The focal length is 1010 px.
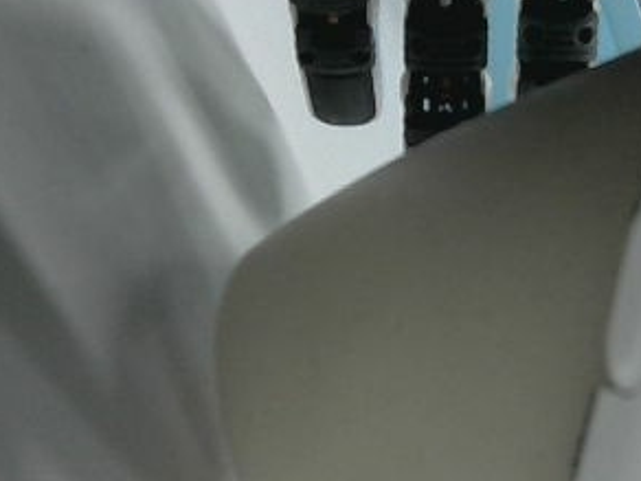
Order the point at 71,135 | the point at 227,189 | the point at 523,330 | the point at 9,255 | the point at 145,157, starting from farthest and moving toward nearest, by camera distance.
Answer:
the point at 227,189
the point at 145,157
the point at 71,135
the point at 9,255
the point at 523,330

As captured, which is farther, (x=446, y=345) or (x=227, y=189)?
(x=227, y=189)

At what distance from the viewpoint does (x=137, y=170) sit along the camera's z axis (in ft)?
0.59

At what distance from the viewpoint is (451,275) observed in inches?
4.41

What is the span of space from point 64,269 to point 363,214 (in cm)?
4.7

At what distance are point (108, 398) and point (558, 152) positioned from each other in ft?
0.24

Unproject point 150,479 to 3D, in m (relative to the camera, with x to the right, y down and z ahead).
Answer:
(-0.024, 0.034, 0.150)

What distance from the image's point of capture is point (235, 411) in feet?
0.44

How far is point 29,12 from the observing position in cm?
16.4

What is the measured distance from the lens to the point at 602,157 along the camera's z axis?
0.11m

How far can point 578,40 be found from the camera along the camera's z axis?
0.625ft

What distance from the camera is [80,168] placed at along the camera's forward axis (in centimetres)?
16.2

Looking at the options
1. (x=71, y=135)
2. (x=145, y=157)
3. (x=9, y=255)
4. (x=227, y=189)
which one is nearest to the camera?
(x=9, y=255)

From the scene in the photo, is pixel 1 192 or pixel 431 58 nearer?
pixel 1 192

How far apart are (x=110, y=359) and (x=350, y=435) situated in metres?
0.04

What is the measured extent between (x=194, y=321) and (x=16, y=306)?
0.05 m

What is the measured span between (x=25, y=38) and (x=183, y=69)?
0.06m

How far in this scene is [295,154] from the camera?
0.27 m

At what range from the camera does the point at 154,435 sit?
0.15m

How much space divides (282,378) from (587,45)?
10.2 cm

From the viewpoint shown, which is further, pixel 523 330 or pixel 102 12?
pixel 102 12

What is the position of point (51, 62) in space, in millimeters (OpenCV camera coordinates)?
(-42, -28, 165)

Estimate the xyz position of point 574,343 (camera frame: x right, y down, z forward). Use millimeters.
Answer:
(26, 11, 104)
